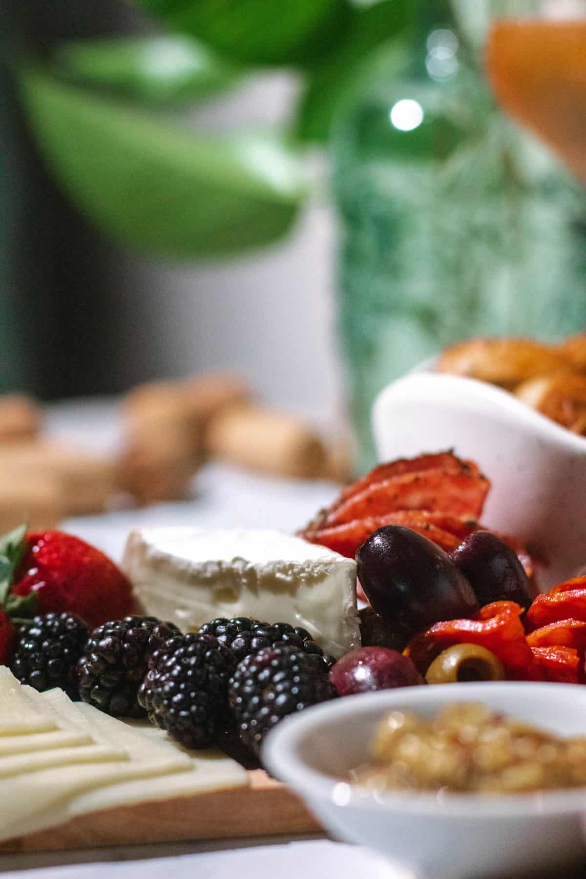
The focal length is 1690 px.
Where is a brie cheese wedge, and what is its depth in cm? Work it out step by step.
Location: (245, 580)
Opposite edges: (124, 557), (354, 601)
Span in the image = sqrt((354 - 124)^2 + (601 - 557)^2) = 234 px
True span ≈ 5.7 cm
Distance = focal length * true span / span in the image = 1690 * 5.7 / 234 = 41.2 cm
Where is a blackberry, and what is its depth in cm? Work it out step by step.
Location: (261, 637)
Opposite edges: (199, 627), (335, 660)
Span in the image = sqrt((335 - 199)^2 + (660 - 627)^2) = 140 px
True span ≈ 3.2 cm
Distance = focal length * true span / span in the image = 1690 * 3.2 / 140 = 38.6 cm
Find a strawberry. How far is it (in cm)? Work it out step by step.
Location: (69, 580)
Opposite edges: (18, 563), (132, 600)
Span in the image = sqrt((132 - 18)^2 + (600 - 563)^2) = 120 px
True span ≈ 3.1 cm
Distance = focal length * true span / span in the image = 1690 * 3.1 / 120 = 43.7 cm
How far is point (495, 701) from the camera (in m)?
0.326
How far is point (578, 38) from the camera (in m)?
0.526
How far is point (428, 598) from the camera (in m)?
0.383
